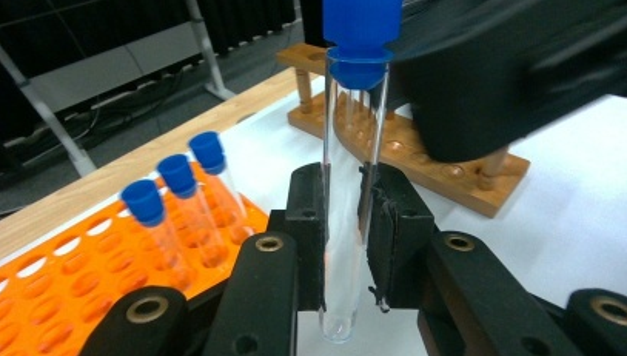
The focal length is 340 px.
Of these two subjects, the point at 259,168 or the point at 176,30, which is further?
the point at 176,30

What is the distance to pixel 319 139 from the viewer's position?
0.369 metres

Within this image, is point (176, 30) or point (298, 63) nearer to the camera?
point (298, 63)

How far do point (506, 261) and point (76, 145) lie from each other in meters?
1.711

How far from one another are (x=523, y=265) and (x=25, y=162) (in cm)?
204.2

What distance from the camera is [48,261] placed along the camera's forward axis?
21.9 centimetres

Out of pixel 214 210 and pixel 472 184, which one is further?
pixel 472 184

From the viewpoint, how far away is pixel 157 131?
1646 mm

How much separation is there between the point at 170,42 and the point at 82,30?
1.306 ft

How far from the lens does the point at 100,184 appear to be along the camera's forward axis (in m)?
0.389

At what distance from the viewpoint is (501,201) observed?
25.7 cm

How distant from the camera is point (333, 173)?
7.3 centimetres

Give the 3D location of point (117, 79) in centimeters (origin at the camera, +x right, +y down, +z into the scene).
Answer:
(-89.1, -44.9, 151.4)

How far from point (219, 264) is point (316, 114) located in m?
0.223

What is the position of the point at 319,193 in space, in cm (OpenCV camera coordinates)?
(0.2, 0.4, 8.3)

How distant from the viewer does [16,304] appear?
0.198m

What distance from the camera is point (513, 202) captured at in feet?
0.893

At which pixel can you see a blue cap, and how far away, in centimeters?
[361, 34], 5.6 centimeters

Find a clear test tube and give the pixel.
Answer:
(355, 111)
